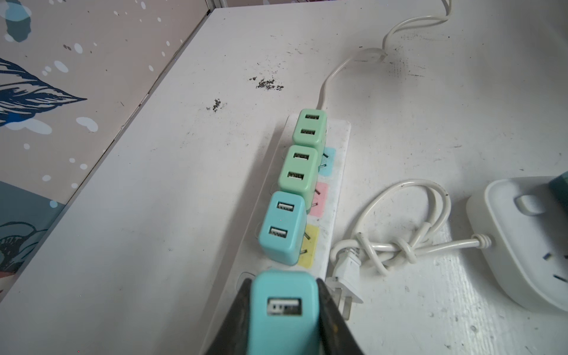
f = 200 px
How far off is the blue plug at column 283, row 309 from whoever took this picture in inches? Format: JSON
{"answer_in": 2.8}

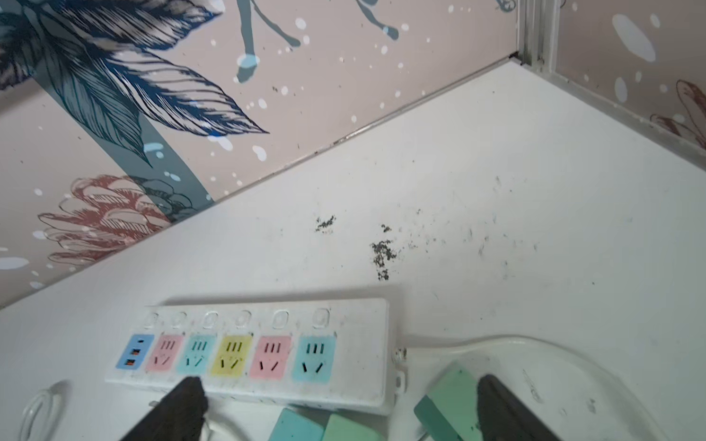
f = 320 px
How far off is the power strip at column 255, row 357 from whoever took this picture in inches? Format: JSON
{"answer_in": 11.1}

